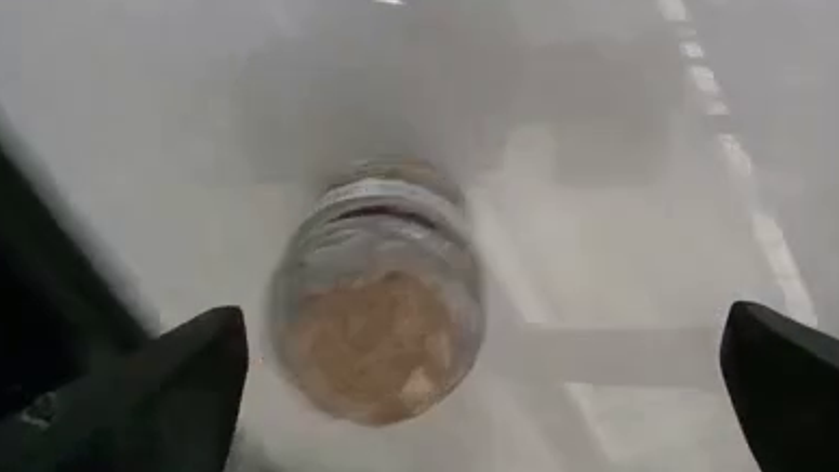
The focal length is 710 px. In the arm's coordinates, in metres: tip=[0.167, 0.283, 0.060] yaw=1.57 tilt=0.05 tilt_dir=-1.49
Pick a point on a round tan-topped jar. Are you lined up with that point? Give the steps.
Round tan-topped jar: pixel (375, 291)
Where the gripper would land: (488, 201)
Gap right in the image ~ -0.021 m
Gap up in the image ~ 0.003 m
Image right, in the arm's axes = (cos(yaw), sin(yaw)) = (cos(1.57), sin(1.57)) = (0.001, 1.000)
Image up, in the arm's axes = (-sin(yaw), cos(yaw)) = (-1.000, 0.001)
Move = gap right * image right + gap up * image up = -0.021 * (0.001, 1.000) + 0.003 * (-1.000, 0.001) = (-0.003, -0.021) m
Target = tip + move = (0.167, 0.283) + (-0.003, -0.021) = (0.164, 0.262) m
Distance to move = sqrt((-0.003)**2 + (-0.021)**2) = 0.021 m
Lined up (within 0.02 m)? 0.021 >= 0.02, so no
